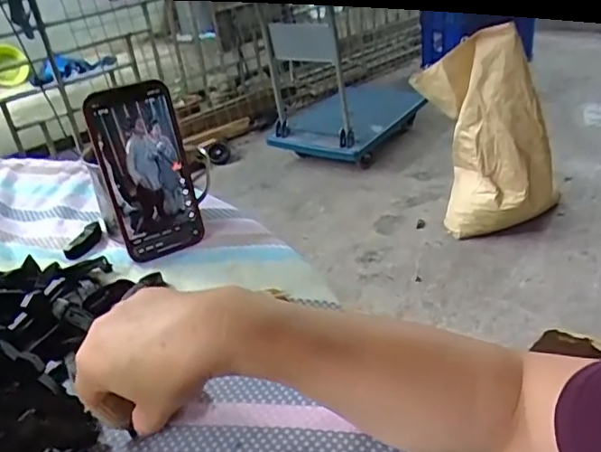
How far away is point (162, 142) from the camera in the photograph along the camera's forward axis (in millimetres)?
518

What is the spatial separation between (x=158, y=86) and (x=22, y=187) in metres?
0.304

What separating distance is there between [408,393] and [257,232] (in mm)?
282

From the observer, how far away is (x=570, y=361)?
338mm

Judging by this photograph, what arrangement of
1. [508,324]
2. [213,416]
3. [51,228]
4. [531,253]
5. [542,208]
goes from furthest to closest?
1. [542,208]
2. [531,253]
3. [508,324]
4. [51,228]
5. [213,416]

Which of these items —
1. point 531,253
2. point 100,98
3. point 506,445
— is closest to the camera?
point 506,445

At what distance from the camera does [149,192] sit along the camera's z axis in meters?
0.523

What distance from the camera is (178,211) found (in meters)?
0.544

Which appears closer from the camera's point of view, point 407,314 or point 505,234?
point 407,314

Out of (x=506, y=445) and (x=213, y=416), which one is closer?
(x=506, y=445)

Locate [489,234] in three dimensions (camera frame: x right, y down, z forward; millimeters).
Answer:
(679, 31, 1994)

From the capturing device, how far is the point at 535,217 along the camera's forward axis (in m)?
2.147

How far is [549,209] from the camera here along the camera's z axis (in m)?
2.173

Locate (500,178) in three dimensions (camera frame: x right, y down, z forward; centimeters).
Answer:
(70.5, -16.7, 195.6)

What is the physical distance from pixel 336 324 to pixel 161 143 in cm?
28.6

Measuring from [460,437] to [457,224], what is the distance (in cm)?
169.3

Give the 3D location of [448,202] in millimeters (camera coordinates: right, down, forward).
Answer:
(565, -92, 2125)

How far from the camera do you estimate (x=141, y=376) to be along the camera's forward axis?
292 mm

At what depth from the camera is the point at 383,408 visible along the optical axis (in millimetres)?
317

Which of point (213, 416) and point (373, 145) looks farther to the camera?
point (373, 145)

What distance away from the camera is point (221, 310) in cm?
29.6

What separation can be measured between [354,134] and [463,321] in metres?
1.134

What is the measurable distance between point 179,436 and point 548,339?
512mm
